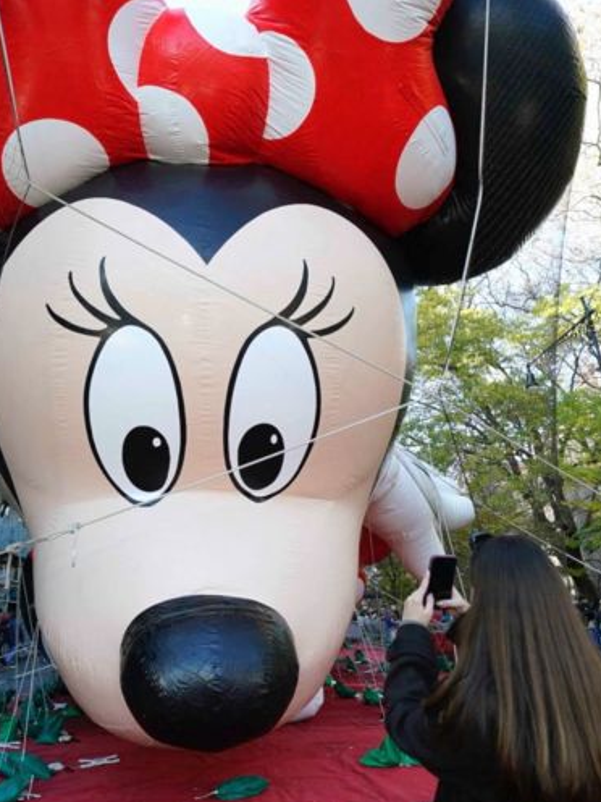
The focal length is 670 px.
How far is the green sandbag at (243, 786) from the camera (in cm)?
359.6
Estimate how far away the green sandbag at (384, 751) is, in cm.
423.4
